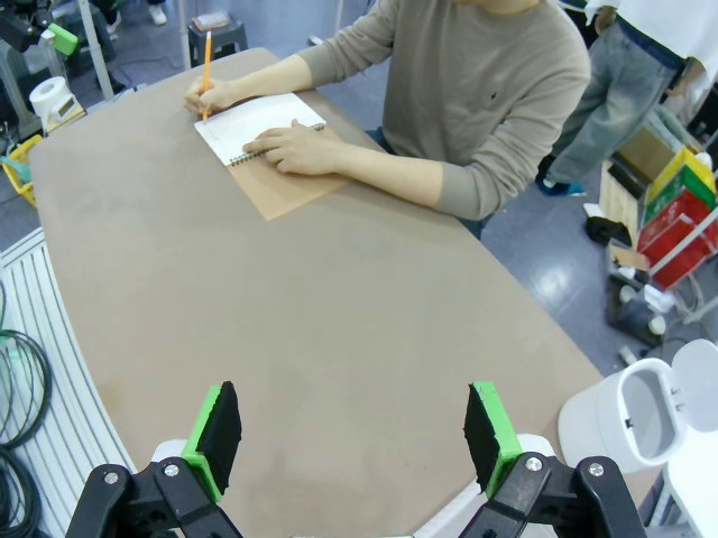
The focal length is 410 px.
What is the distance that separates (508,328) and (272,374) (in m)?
0.34

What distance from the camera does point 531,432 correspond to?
0.49 m

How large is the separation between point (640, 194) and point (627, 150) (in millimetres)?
401

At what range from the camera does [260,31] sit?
2.45 m

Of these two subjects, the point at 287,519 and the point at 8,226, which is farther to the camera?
the point at 8,226

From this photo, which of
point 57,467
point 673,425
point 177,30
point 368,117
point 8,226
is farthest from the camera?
point 177,30

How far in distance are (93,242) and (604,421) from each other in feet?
2.47

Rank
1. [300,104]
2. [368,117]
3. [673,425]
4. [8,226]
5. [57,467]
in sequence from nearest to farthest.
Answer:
[673,425] → [57,467] → [300,104] → [8,226] → [368,117]

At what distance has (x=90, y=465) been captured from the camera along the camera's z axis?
0.50 metres

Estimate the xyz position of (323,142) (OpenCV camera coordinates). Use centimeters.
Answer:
(-5.9, -22.0, 63.5)

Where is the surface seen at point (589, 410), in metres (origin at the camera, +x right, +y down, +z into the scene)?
(0.284, 0.164, 0.433)

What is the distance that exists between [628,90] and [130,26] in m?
3.47

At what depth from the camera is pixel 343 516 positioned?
41.6 centimetres

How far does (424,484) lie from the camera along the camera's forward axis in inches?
17.56

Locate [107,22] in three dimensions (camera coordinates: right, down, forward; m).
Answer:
(-1.990, -2.013, 2.303)

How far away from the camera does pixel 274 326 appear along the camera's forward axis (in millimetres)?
523

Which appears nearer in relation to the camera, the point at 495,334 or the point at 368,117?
the point at 495,334

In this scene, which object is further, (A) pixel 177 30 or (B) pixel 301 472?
(A) pixel 177 30

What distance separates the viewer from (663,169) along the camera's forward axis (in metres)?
2.17

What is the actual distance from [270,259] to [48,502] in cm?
56.5

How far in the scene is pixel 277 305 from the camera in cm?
53.9

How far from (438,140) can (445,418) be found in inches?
22.16

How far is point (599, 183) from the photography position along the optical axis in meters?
2.21
